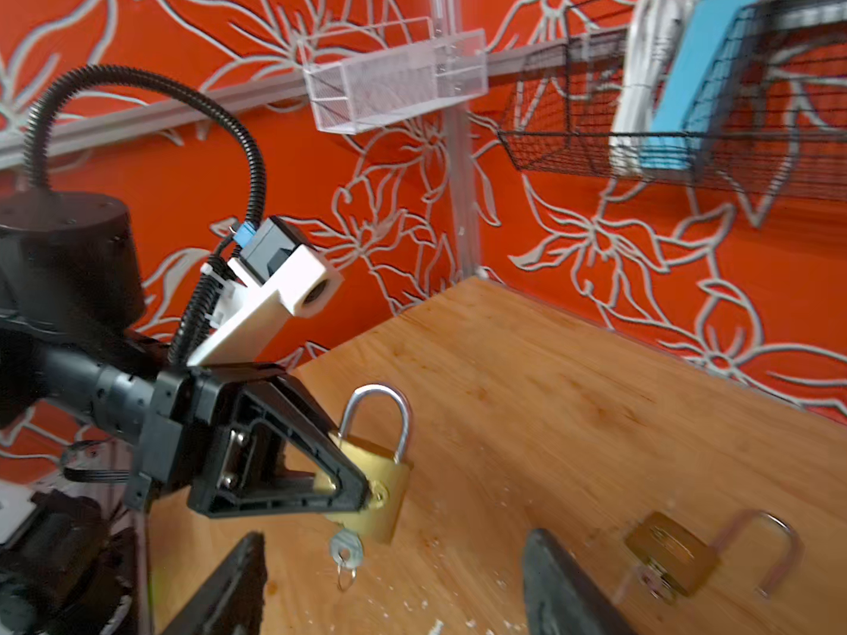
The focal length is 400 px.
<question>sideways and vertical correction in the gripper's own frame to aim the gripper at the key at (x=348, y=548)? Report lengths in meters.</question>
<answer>You'd move 0.023 m left and 0.107 m down.</answer>
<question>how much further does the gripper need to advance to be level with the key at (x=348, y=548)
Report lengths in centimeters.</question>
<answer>The key at (x=348, y=548): 7.5 cm.</answer>
